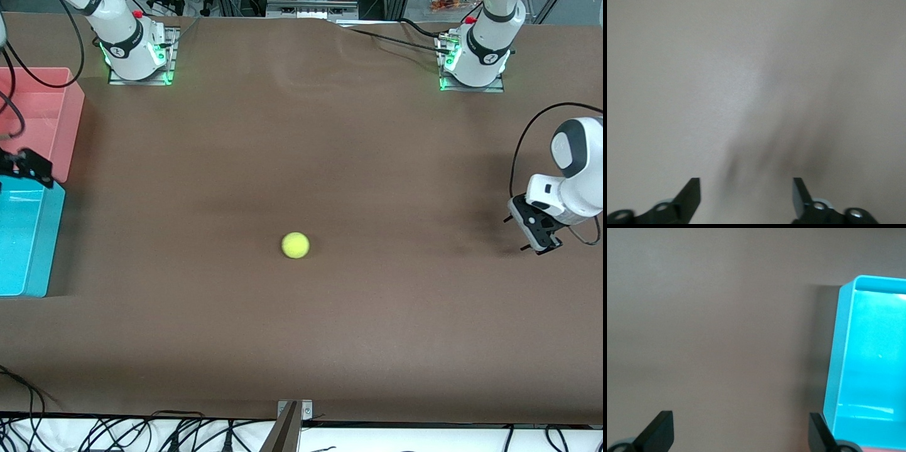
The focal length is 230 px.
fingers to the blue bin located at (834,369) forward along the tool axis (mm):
308
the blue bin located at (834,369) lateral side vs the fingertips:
right
